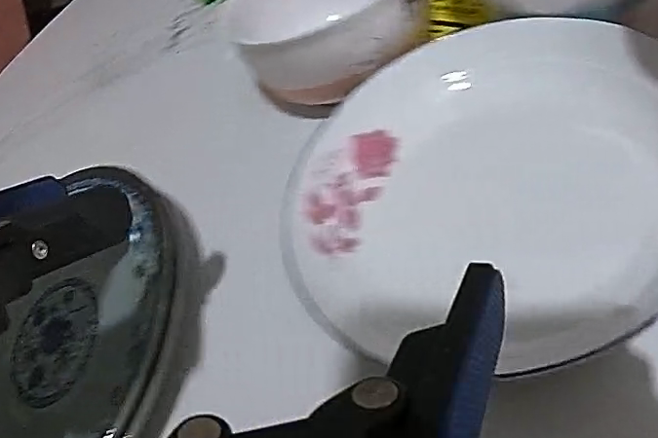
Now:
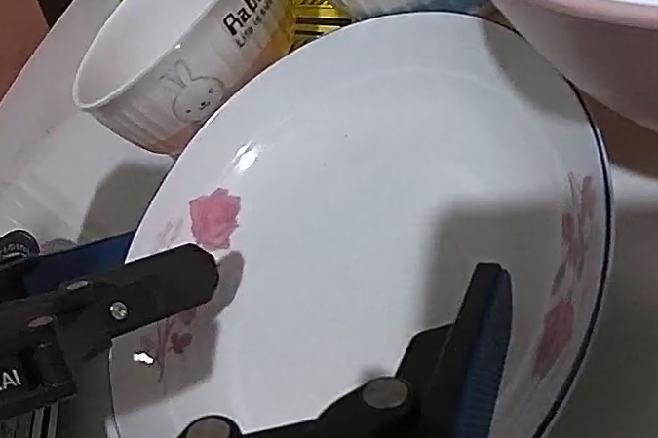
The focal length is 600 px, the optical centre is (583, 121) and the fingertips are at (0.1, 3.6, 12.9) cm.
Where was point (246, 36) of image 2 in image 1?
[412, 14]
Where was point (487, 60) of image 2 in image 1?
[630, 58]
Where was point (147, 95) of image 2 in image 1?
[328, 43]
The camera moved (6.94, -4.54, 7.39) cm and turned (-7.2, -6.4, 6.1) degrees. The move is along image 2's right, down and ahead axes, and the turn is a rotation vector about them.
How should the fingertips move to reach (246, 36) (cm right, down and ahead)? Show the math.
Match in image 1: (412, 14)
Lens distortion: too large to triangulate
Depth ≈ 19.7 cm
Right of the camera ≈ -12.6 cm
Down from the camera ≈ -3.2 cm
From the fingertips = (right, down, depth) - fingertips = (-12.6, -3.2, 19.7) - (0.1, 3.6, 12.9) = (-12.7, -6.8, 6.8) cm
Between the fingers? no
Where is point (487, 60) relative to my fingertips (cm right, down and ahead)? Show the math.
Match in image 1: (630, 58)
Lens distortion: small
Without the rotation = (630, 58) rotated by (7.2, 6.4, -6.1) degrees = (689, -30)
Shift in x = 689 - 487 = 202 px
Pixels from centre = 689 - 583 = 106 px
Depth = (focal length * move right - pixels from centre * move ahead) / shift = (600 * 6.94 - 106 * 7.39) / 202 = (4164 - 783.34) / 202 = 3380.66 / 202 = 16.7 cm
Right of the camera = (x - centre x) * depth / focal length = (487 - 583) * 16.7 / 600 = -2.7 cm
Down from the camera = (y - centre y) * depth / focal length = (60 - 121) * 16.7 / 600 = -1.7 cm
From the fingertips = (right, down, depth) - fingertips = (-2.7, -1.7, 16.7) - (0.1, 3.6, 12.9) = (-2.8, -5.3, 3.8) cm
Between the fingers? no
